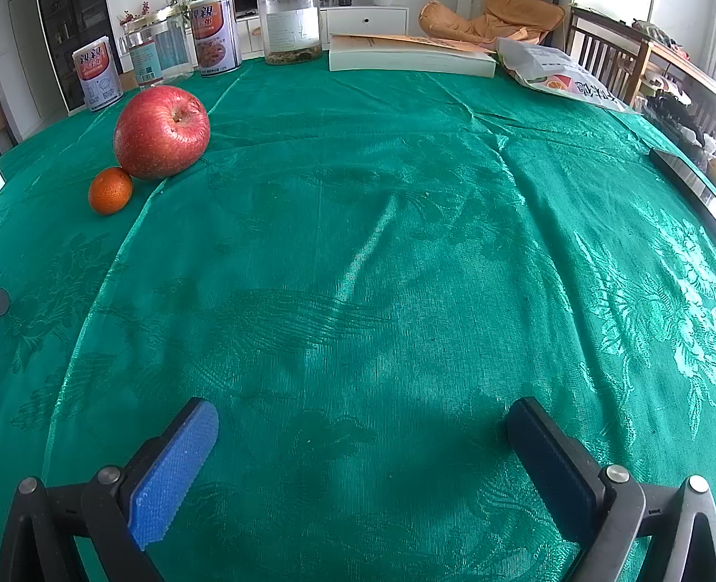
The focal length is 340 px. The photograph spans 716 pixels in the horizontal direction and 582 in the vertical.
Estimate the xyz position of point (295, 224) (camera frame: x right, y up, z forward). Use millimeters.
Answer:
(-32, 34, 170)

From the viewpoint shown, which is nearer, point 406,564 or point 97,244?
point 406,564

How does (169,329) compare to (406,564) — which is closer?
(406,564)

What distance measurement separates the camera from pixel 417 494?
94 mm

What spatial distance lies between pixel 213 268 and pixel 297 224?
1.86 inches

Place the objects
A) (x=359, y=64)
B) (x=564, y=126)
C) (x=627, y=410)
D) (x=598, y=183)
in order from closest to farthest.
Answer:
(x=627, y=410) < (x=598, y=183) < (x=564, y=126) < (x=359, y=64)

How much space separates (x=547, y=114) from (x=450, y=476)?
353 mm

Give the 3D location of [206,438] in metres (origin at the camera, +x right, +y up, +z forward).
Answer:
(-0.050, -0.048, 0.097)

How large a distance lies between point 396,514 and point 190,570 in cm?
7.3

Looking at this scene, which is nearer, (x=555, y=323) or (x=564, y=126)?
(x=555, y=323)

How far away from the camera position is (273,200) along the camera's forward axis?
18.4 cm

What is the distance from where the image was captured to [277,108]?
274 millimetres

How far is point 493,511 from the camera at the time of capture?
88 mm

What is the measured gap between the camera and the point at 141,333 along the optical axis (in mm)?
132

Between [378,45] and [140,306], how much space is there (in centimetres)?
39.1

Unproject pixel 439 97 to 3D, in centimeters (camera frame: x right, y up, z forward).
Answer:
(7.8, 18.7, 28.7)

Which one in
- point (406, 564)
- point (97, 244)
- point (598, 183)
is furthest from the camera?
point (598, 183)

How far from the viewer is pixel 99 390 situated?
113 mm

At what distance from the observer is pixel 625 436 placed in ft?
0.318

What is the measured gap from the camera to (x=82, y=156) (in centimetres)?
26.5

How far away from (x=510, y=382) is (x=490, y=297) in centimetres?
4.0

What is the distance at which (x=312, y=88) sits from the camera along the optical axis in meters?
0.305

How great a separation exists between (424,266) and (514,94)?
0.308 meters
